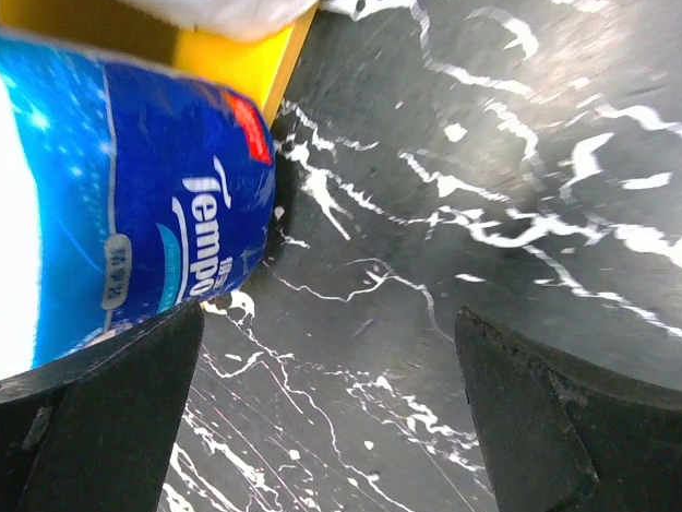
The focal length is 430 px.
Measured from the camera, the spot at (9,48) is 0.104 metres away.
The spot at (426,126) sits 0.175 metres from the camera.
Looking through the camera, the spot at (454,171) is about 0.174 metres away.
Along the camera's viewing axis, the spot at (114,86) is 0.123 metres out.
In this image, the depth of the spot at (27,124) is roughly 0.101 metres.
